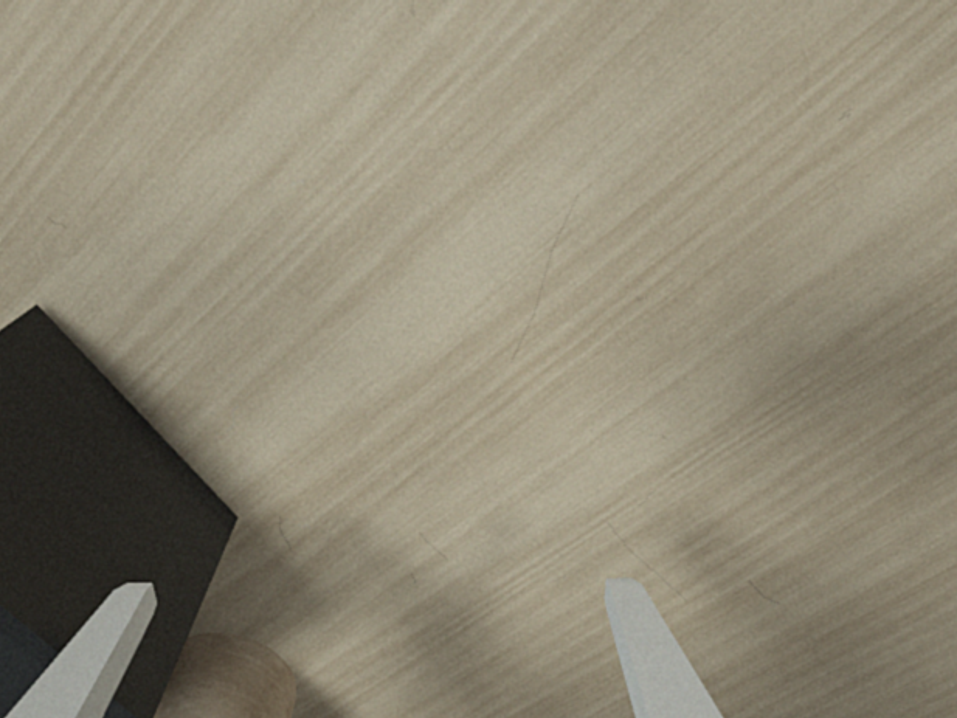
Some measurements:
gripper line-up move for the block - Left by 4.6 cm / up by 0.6 cm.
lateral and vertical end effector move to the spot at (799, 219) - Right by 6.3 cm / up by 4.0 cm.
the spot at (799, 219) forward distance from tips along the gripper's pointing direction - 4.0 cm.
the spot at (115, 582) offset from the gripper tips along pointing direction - 0.7 cm.
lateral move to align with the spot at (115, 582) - Left by 3.9 cm.
